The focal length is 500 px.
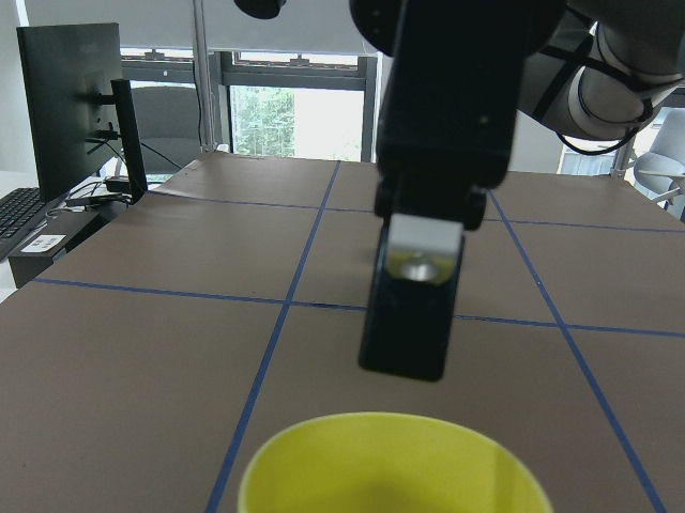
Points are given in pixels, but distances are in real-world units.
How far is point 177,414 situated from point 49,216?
818 mm

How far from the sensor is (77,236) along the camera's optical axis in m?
1.016

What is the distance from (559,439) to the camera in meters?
0.521

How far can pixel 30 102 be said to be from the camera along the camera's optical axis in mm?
887

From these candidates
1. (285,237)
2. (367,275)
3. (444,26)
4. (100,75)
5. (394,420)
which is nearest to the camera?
(444,26)

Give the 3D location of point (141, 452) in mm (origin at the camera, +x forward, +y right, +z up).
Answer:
(483, -196, -190)

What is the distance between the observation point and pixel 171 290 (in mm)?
759

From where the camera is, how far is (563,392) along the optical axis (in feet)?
1.931

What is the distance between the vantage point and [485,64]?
118mm

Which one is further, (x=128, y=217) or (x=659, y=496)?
(x=128, y=217)

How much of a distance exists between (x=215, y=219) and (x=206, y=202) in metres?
0.104

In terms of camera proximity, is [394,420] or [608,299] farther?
[608,299]

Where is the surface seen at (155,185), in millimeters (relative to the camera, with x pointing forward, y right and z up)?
(1288, -485, 190)

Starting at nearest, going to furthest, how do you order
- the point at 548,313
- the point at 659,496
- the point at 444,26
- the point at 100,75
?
the point at 444,26 → the point at 659,496 → the point at 548,313 → the point at 100,75

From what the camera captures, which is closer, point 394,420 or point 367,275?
point 394,420

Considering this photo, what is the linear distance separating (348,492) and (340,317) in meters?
0.559

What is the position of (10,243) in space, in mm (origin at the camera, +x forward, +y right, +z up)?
(1031, -693, 32)

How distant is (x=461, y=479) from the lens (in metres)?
0.154

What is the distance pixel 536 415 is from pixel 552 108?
32.8 centimetres

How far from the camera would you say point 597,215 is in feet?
3.724

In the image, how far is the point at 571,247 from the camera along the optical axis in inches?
38.13

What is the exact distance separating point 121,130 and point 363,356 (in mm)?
1216

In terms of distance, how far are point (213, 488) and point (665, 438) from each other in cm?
46.8
